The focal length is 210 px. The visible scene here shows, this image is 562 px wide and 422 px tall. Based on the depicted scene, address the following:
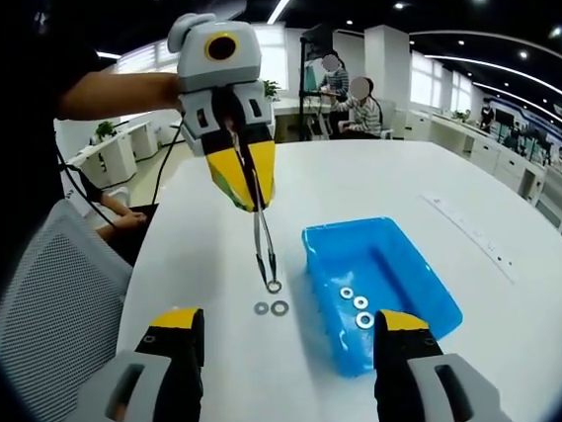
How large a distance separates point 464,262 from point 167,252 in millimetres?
472

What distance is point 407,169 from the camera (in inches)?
20.79

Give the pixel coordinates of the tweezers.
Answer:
[263, 236]

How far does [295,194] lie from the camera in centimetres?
41.8

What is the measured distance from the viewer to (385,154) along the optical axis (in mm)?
638

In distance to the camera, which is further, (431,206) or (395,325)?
(431,206)

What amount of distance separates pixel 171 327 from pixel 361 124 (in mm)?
2229

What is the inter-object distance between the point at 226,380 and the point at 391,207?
1.270 ft

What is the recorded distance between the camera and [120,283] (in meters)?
0.231

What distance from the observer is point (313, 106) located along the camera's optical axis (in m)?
1.955

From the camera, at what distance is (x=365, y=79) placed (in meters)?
1.615

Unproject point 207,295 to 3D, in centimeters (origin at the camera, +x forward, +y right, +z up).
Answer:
(22.6, -8.9, -10.0)

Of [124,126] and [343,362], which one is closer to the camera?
[343,362]

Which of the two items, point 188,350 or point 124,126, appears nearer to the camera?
point 188,350

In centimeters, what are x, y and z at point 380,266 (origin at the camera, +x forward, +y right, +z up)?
(24.4, 13.0, -7.2)

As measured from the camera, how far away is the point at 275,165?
55.8 cm

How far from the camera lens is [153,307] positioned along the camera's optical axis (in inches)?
8.06

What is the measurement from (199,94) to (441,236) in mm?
404
